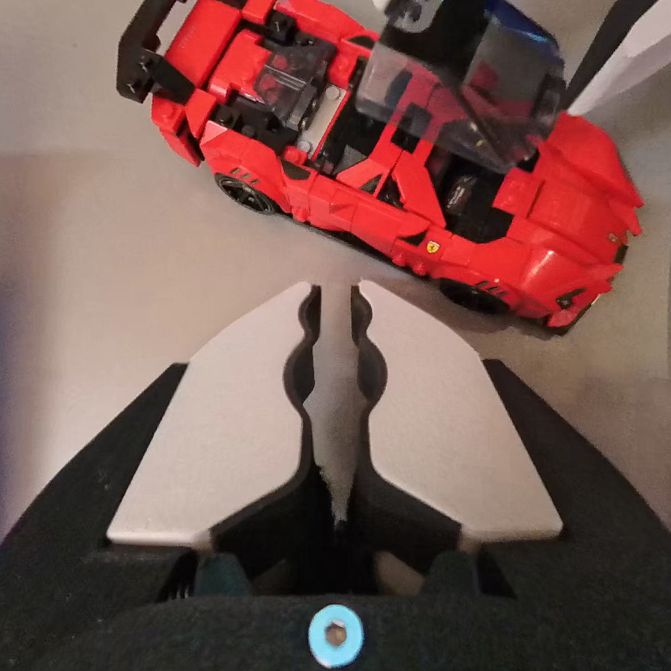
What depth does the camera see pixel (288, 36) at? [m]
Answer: ~0.155 m
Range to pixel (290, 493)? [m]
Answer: ~0.071 m
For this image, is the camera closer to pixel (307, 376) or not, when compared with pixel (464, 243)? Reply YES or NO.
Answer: YES
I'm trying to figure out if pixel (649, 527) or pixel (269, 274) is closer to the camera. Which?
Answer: pixel (649, 527)
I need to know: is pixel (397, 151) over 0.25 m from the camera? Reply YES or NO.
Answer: NO
